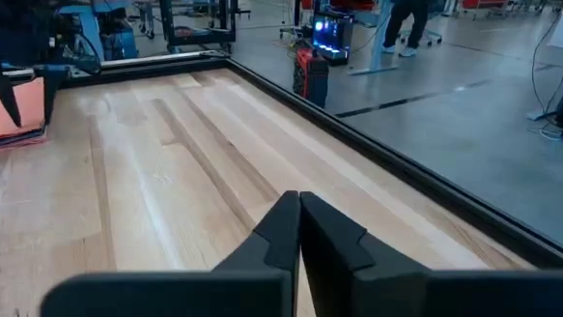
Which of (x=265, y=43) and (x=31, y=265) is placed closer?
(x=31, y=265)

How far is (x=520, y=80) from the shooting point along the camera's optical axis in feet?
9.871

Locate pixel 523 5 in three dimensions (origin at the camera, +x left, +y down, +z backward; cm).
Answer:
(-338.4, -214.0, -444.3)

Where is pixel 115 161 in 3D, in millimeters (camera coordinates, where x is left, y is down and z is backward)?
(199, 4, -366)

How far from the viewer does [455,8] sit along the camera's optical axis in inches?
170.97

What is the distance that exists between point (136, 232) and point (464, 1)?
533.2cm

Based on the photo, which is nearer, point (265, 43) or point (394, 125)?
point (394, 125)

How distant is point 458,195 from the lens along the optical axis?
1.061 ft

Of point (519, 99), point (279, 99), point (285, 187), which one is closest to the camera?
point (285, 187)

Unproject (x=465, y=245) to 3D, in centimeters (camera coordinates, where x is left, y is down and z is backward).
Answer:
(-16.2, 7.7, -27.8)

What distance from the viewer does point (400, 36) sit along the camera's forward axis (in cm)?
353.4

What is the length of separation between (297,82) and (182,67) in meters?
1.674

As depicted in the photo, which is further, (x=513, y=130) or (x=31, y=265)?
(x=513, y=130)

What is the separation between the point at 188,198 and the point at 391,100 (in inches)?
96.54

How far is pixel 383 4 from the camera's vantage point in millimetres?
2789

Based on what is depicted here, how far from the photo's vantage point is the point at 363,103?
2.434 meters

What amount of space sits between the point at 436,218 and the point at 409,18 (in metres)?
3.756

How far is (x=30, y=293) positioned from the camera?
0.716 feet

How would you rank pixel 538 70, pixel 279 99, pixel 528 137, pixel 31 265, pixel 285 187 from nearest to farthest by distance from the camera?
pixel 31 265 → pixel 285 187 → pixel 279 99 → pixel 528 137 → pixel 538 70

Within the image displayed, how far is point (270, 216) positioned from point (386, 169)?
0.326 meters

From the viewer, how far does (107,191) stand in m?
0.318

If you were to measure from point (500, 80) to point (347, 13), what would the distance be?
5.212 feet

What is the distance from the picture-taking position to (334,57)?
3.170 metres
